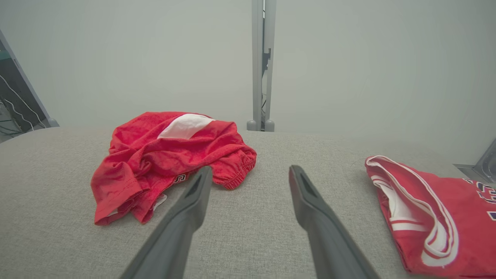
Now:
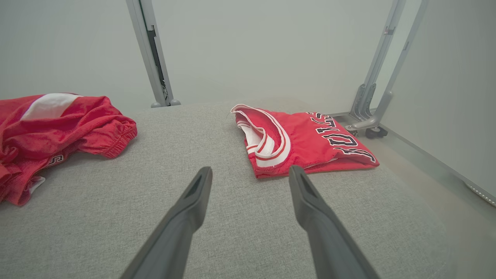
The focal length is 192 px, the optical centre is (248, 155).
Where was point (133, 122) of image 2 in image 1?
[255, 154]
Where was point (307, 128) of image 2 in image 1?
[475, 207]
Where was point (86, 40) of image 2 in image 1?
[209, 57]
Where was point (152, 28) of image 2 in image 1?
[268, 51]
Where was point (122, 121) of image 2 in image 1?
[245, 152]
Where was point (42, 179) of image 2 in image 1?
[164, 197]
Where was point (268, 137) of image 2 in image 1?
[438, 222]
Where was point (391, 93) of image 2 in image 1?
out of view
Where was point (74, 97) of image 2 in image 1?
[209, 120]
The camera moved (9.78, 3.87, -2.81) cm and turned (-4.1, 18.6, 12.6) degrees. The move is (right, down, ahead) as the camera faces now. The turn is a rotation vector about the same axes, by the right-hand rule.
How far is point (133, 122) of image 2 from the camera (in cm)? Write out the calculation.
Match in image 1: (255, 154)
Lens distortion: small
Corrected for the turn = (255, 154) rotated by (4.1, -18.6, -12.6) degrees = (190, 145)
Shift in x = 190 - 133 = 57 px
Pixels from centre = 190 - 248 = -58 px
Depth = (focal length * move right - pixels from centre * move ahead) / shift = (192 * 9.78 - (-58) * (-2.81)) / 57 = (1877.76 - 162.98) / 57 = 1714.78 / 57 = 30.1 cm
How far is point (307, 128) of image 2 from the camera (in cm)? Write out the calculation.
Match in image 1: (475, 207)
Lens distortion: too large to triangulate
Depth by eye: about 32.5 cm
